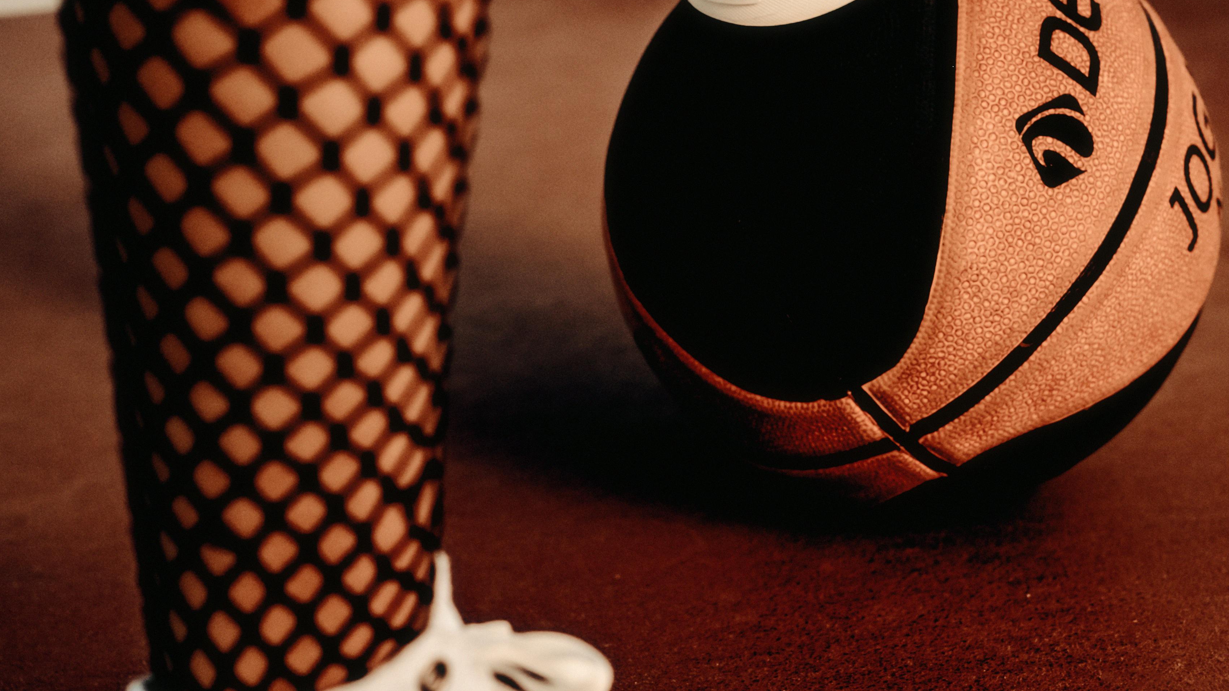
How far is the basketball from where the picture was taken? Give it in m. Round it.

Approx. 1.3 m

